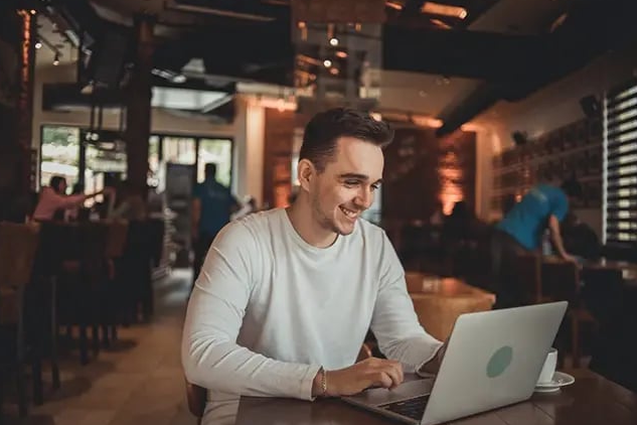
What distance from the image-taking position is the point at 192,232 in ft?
26.2

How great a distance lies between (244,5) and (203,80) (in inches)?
197

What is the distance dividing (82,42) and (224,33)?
1667 mm

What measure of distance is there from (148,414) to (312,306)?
2523 millimetres

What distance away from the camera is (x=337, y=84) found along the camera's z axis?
10.2 m

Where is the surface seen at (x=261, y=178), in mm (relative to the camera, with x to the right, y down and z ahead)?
(-1248, -734, 14790)

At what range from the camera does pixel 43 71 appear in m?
6.83

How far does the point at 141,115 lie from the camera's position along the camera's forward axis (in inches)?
324

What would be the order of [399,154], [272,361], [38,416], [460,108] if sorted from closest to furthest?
[272,361], [38,416], [460,108], [399,154]

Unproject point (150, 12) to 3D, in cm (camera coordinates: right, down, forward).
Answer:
(-208, -247, 841)

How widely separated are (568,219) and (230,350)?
283 inches

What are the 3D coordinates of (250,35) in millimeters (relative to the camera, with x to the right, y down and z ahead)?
(-818, -2112, 8122)

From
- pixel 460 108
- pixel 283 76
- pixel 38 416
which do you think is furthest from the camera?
pixel 460 108

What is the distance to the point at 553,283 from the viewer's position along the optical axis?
4.74 m

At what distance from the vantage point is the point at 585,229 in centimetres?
769

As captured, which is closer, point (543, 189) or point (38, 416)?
point (38, 416)

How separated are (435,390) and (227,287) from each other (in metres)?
0.57

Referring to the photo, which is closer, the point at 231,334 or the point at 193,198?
the point at 231,334

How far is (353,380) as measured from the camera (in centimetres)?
129

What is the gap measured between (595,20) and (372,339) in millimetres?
4528

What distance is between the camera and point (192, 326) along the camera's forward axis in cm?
144

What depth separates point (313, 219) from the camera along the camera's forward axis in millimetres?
1663

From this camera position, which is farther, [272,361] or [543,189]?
[543,189]
